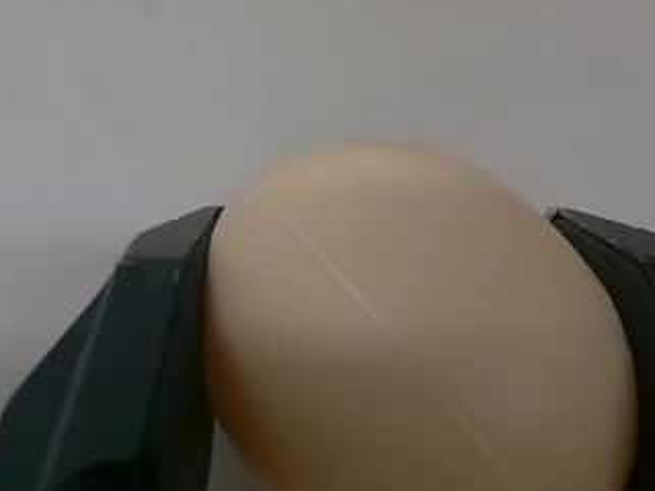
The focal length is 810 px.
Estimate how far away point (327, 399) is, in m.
0.07
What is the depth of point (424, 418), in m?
0.07
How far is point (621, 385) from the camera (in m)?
0.07
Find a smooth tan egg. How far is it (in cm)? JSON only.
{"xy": [417, 352], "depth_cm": 7.1}
